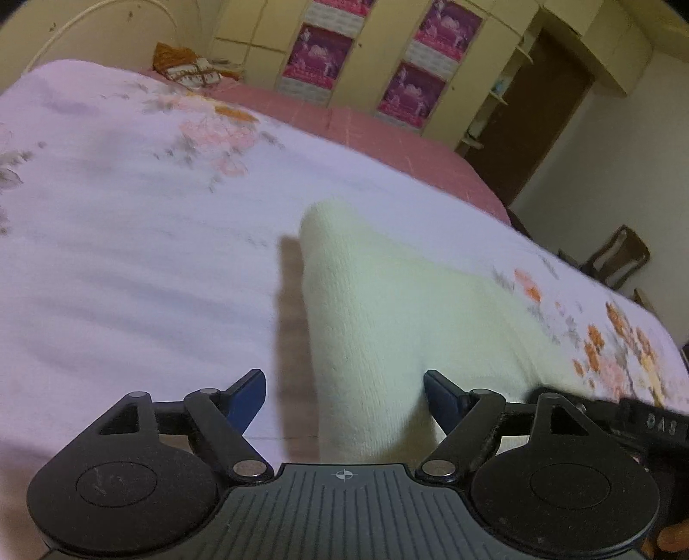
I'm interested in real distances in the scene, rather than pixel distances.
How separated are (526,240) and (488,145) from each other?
9.505ft

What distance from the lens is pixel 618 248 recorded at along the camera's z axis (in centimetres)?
187.7

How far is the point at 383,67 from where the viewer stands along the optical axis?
188.2cm

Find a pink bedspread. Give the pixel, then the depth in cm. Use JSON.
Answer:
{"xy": [366, 125], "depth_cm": 150.3}

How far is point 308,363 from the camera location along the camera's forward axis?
0.540 feet

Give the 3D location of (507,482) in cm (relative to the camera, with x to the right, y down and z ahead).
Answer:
(3.3, 3.8, 5.2)

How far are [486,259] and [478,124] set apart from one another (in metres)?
2.930

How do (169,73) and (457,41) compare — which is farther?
(457,41)

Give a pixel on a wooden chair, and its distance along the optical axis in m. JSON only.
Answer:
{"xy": [620, 259], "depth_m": 1.845}

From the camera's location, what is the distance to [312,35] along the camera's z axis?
1686 millimetres

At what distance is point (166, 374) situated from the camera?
0.415ft

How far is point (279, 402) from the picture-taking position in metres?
0.144

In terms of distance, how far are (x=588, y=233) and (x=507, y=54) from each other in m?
1.711

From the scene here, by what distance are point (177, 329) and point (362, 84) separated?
7.959 ft

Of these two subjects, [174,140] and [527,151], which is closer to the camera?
[174,140]

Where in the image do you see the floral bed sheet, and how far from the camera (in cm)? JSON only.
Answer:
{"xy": [129, 259], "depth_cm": 15.2}

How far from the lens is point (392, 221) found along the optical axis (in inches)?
11.84

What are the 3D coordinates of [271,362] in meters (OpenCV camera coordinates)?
(-0.037, 0.033, 0.156)

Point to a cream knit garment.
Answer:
(388, 302)

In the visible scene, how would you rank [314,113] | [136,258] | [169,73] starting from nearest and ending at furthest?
[136,258]
[169,73]
[314,113]

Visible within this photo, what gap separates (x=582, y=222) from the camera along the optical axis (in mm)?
2353
